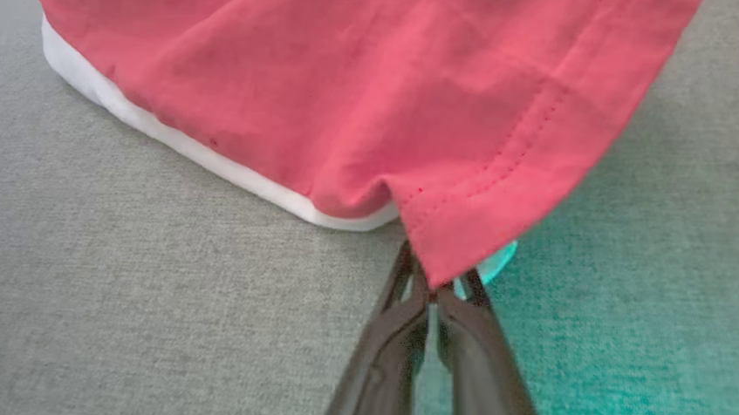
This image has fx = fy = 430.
(1) which is nearer, point (10,385) or point (622,211)
Solution: point (622,211)
(2) Distance of point (578,17) from camera < 5 centimeters? Return a boolean.
Solution: false
(3) Estimate the camera's range to point (155,216). Give it in cm.
Solution: 15.1
(4) What distance separates point (514,187) from the camera in cm?
Solution: 9.0
(5) Is point (689,226) more distant from the camera than 17 centimeters? Return a boolean.
Solution: false
(6) Estimate depth: point (282,377). Give it in cm.
Solution: 11.0
(7) how far away is point (282,377) from point (622,211)
Give it in cm.
Solution: 9.7
